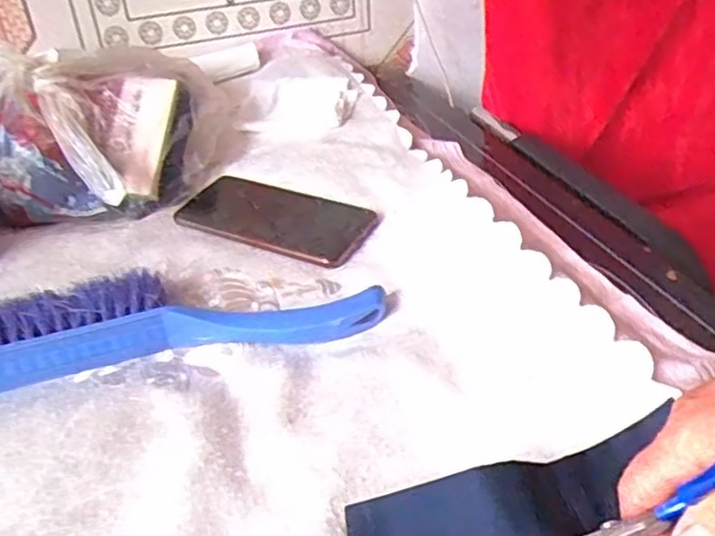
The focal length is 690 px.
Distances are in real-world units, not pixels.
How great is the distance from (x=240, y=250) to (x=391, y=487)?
270 mm

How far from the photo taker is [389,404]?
16.07 inches

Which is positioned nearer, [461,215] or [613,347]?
[613,347]

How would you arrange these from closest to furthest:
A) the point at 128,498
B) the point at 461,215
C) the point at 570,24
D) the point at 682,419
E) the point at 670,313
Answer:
the point at 682,419, the point at 128,498, the point at 670,313, the point at 461,215, the point at 570,24

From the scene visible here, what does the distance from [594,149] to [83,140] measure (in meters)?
0.62

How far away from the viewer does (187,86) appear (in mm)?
673

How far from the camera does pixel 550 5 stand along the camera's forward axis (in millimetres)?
801

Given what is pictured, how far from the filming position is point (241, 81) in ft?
2.62

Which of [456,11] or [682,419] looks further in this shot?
[456,11]

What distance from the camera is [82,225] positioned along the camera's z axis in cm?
60.9

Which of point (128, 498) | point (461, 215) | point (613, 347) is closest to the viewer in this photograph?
point (128, 498)

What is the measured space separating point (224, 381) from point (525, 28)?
584 millimetres

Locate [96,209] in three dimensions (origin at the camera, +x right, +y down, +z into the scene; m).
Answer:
(-0.229, -0.051, 0.607)

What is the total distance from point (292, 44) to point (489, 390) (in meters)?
0.59

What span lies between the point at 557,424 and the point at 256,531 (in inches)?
6.64

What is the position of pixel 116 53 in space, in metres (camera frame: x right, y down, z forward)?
(-0.227, -0.203, 0.652)

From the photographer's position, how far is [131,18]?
0.81 metres

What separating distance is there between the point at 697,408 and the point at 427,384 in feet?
0.58

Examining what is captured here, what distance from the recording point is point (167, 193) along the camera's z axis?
0.64m

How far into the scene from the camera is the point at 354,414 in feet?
1.32

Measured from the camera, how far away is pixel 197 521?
0.34m

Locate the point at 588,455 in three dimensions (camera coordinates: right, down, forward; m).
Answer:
(0.118, 0.096, 0.354)

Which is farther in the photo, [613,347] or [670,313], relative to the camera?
[670,313]
